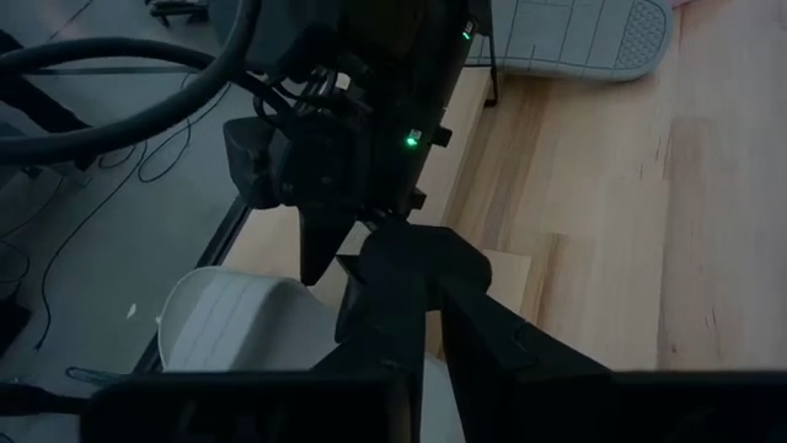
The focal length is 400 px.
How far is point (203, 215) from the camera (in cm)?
172.2
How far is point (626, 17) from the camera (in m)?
0.372
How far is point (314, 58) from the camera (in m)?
0.172
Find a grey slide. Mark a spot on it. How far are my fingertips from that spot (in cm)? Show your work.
Where the fingertips would meet: pixel (433, 295), depth ≈ 11.0 cm
Grey slide: pixel (574, 38), depth ≈ 38.8 cm
Forward = object depth − fingertip depth = 38.8 − 11.0 = 27.8 cm
Right of the fingertips ≈ 16.5 cm
Down from the fingertips ≈ -20.2 cm
Straight-line distance = √(forward² + right² + down²) = √(27.8² + 16.5² + (-20.2)²) = 38.1 cm
